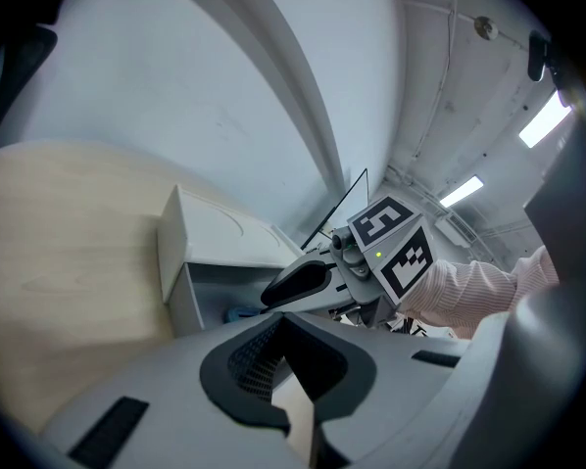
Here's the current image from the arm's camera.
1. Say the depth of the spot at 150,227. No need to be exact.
178 millimeters.
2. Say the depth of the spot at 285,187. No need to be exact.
1168 millimeters.
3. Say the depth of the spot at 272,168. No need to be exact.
935 millimeters.
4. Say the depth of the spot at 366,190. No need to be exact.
1821 millimeters.
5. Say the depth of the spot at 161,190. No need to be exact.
283 millimeters.
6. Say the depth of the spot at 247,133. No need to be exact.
643 millimeters.
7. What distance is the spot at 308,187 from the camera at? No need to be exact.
1406 millimeters.
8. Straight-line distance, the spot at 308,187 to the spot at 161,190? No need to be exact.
1269 millimeters.
